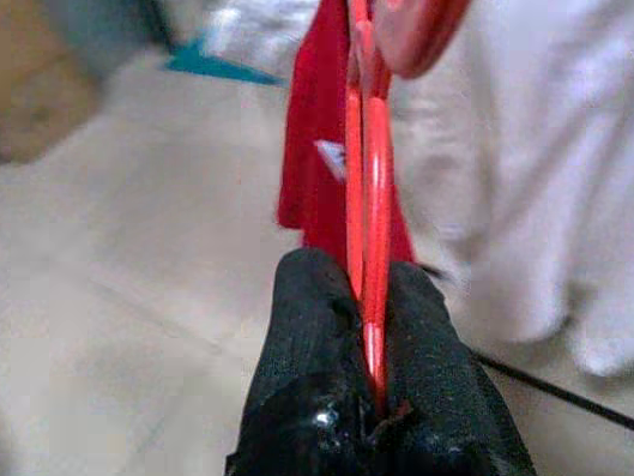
Query: What's the depth of the spot at pixel (331, 347) in this frame?
Result: ~6.4 centimeters.
Query: Say whether the spot at pixel (453, 120) sits closer to the lens than the spot at pixel (567, 399) does. True or false?
Result: True.
Query: camera to the spot at pixel (495, 136) distance pls
Result: ~51.7 centimeters.
Query: Tell me the distance from the viewpoint to the spot at pixel (391, 380).
Result: ~6.4 centimeters.
Query: Please tell me the depth of the spot at pixel (233, 25) as seen from the camera.
Result: ~48.5 centimeters.
Query: How much distance separates the camera from the spot at pixel (555, 212)?
Result: ~50.3 centimeters.
